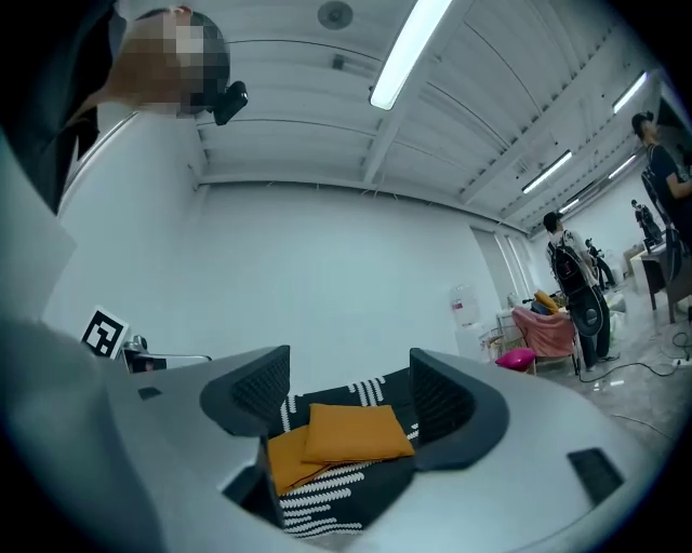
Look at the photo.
Query: Tell me how far into the scene the point at 258,297 sits, measured from the camera. Roughly is fine.
Result: approx. 1.2 metres
Query: Say the depth of the point at 336,301. Roughly is fine.
Result: approx. 1.3 metres
Query: Camera distance of the point at 359,359? Roughly is fine.
Result: approx. 1.2 metres
Query: Report the depth value at the point at 249,239. Roughly is fine.
Result: approx. 1.3 metres
Query: Find the distance between the point at 263,269 and the camera. Roughly is fine.
Result: approx. 1.2 metres
